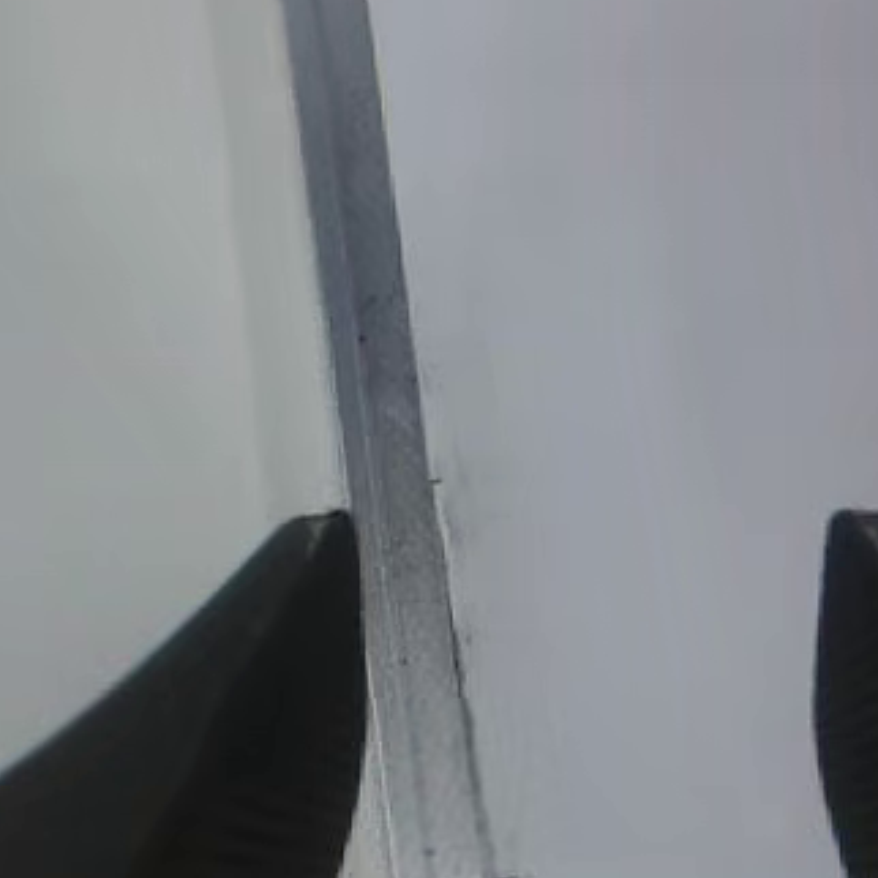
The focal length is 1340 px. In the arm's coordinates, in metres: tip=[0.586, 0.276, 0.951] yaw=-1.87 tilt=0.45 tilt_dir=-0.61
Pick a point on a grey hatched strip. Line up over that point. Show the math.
Grey hatched strip: at (424, 756)
Where the gripper would land: (476, 464)
Gap right in the image: about -0.009 m
Gap up in the image: about -0.054 m
Image right, in the arm's axes = (cos(yaw), sin(yaw)) = (cos(-1.87), sin(-1.87)) = (-0.295, -0.956)
Image up, in the arm's axes = (-sin(yaw), cos(yaw)) = (0.956, -0.295)
Move = gap right * image right + gap up * image up = -0.009 * (-0.295, -0.956) + (-0.054) * (0.956, -0.295) = (-0.049, 0.025) m
New position = tip + move = (0.586, 0.276) + (-0.049, 0.025) = (0.537, 0.301) m
Length of the move = sqrt((-0.049)^2 + 0.025^2) = 0.055 m
Already lined up (within 0.02 m)? 0.055 >= 0.02, so no
